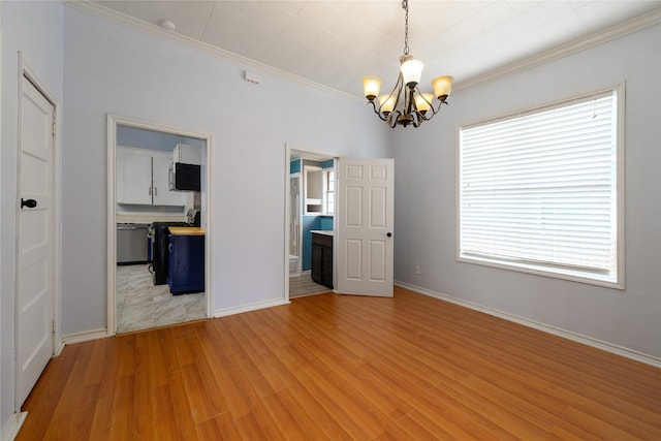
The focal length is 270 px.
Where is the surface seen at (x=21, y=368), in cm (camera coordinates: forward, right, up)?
(165, -188, -90)

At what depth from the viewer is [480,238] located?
11.8 feet

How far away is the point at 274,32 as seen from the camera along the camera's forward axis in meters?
2.73

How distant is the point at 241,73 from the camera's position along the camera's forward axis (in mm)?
3273

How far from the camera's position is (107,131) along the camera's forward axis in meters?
2.57

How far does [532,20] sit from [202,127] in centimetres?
341

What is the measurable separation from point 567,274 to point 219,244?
12.3 ft

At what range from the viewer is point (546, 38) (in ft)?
8.86

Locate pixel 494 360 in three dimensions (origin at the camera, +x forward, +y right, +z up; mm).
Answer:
(2316, 1399, -1200)

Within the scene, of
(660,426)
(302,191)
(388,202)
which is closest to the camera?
(660,426)

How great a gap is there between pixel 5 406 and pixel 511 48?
15.8 feet

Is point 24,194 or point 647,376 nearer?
point 24,194

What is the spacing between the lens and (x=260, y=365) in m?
2.20

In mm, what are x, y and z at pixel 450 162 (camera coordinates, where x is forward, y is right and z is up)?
(3848, 1708, 821)

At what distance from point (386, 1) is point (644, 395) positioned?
3.53 m

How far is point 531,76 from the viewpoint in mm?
3068

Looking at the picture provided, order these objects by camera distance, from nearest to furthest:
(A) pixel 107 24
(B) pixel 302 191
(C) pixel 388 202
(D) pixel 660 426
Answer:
(D) pixel 660 426 → (A) pixel 107 24 → (C) pixel 388 202 → (B) pixel 302 191

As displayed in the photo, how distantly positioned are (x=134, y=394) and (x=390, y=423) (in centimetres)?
169

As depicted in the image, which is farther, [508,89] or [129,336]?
[508,89]

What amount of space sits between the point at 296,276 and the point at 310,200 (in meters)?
1.75

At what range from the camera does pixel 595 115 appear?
2658 mm

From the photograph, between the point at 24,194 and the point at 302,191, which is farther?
the point at 302,191

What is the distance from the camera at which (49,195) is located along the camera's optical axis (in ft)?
7.11
